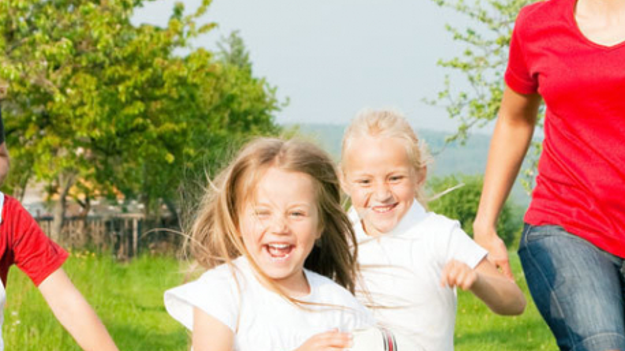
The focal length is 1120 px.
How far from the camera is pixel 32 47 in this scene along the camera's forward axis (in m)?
26.1

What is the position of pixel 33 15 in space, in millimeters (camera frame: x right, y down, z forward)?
(-6934, -3972, 27686)

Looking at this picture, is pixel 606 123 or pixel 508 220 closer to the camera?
pixel 606 123

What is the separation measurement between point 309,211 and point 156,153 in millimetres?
31352

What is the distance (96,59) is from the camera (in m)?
29.0

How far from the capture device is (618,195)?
404 centimetres

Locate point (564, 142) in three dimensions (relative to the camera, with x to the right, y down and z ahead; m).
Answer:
(0.92, -0.12, 4.20)

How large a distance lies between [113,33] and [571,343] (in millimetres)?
25994

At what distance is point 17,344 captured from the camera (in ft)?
29.5

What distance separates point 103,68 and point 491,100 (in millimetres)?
13933

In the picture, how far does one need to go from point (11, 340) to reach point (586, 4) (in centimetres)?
625

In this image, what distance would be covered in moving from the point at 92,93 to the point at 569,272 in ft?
86.1

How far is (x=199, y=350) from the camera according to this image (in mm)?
3078

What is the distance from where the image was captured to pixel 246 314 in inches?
124

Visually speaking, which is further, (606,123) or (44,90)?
(44,90)

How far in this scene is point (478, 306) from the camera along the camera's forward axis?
599 inches

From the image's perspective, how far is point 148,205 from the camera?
47515 mm

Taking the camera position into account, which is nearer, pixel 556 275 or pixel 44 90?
pixel 556 275

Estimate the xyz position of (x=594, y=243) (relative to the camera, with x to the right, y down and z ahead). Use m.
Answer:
(1.01, 0.25, 4.12)

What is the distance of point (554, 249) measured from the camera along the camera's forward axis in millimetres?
4154

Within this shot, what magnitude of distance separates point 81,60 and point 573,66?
25.8 metres

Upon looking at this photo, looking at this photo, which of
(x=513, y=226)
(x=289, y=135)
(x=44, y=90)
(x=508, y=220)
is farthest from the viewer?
(x=513, y=226)

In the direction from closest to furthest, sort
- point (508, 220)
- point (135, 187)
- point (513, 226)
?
point (135, 187) → point (508, 220) → point (513, 226)
